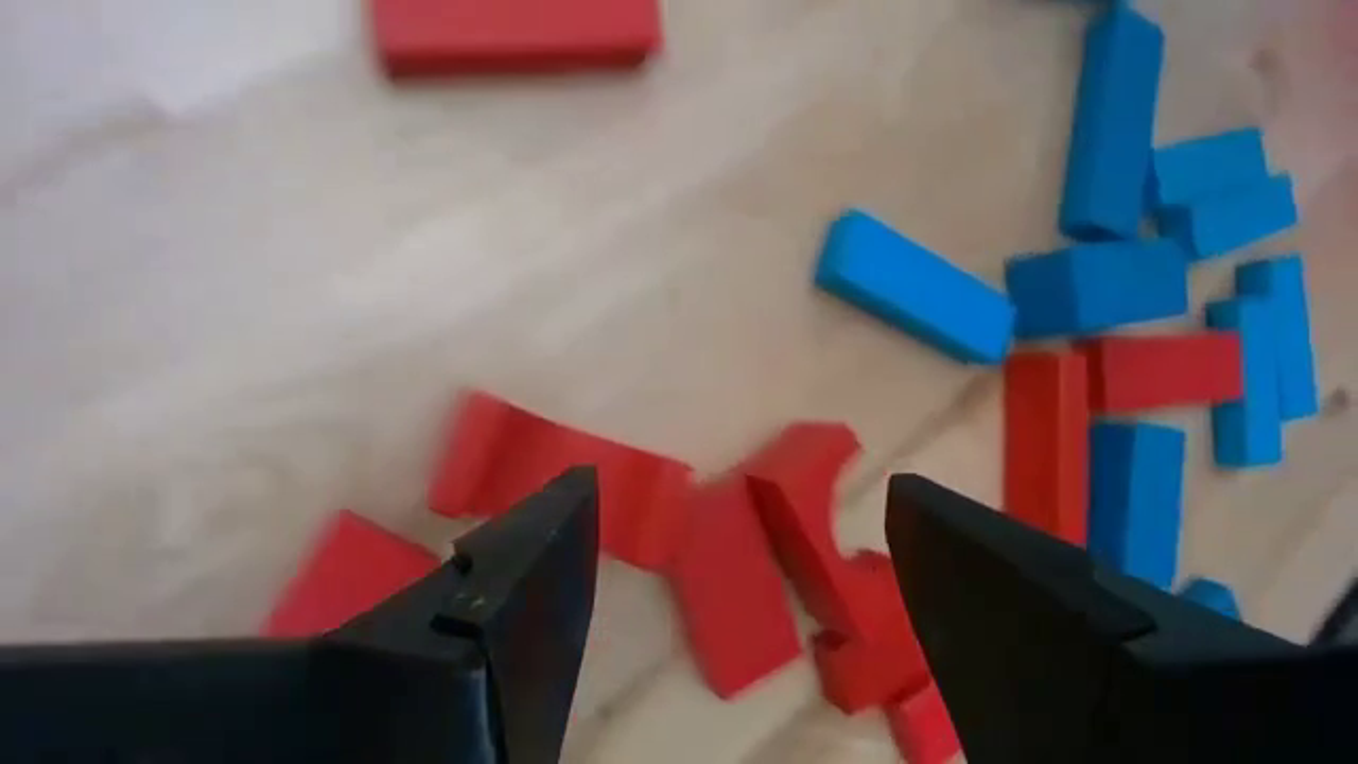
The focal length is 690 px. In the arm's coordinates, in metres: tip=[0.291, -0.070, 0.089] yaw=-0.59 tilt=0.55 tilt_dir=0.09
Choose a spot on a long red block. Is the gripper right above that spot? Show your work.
Long red block: at (1157, 370)
Spot straight below the gripper: (590, 458)
Error right in the image ~ 0.235 m
Error up in the image ~ 0.024 m
Image right, in the arm's axes = (cos(yaw), sin(yaw)) = (cos(-0.59), sin(-0.59)) = (0.831, -0.556)
Image up, in the arm's axes = (-sin(yaw), cos(yaw)) = (0.556, 0.831)
Move = error right * image right + error up * image up = 0.235 * (0.831, -0.556) + 0.024 * (0.556, 0.831) = (0.209, -0.111) m
Target = tip + move = (0.291, -0.070) + (0.209, -0.111) = (0.500, -0.181) m
Distance to move = sqrt(0.209**2 + (-0.111)**2) = 0.237 m
Lined up (within 0.02 m)? 0.237 >= 0.02, so no
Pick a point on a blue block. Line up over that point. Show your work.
Blue block: at (879, 272)
Spot straight below the gripper: (590, 458)
Error right in the image ~ 0.098 m
Error up in the image ~ 0.056 m
Image right, in the arm's axes = (cos(yaw), sin(yaw)) = (cos(-0.59), sin(-0.59)) = (0.831, -0.556)
Image up, in the arm's axes = (-sin(yaw), cos(yaw)) = (0.556, 0.831)
Move = error right * image right + error up * image up = 0.098 * (0.831, -0.556) + 0.056 * (0.556, 0.831) = (0.113, -0.008) m
Target = tip + move = (0.291, -0.070) + (0.113, -0.008) = (0.404, -0.078) m
Distance to move = sqrt(0.113**2 + (-0.008)**2) = 0.113 m
Lined up already (within 0.02 m)? 0.113 >= 0.02, so no
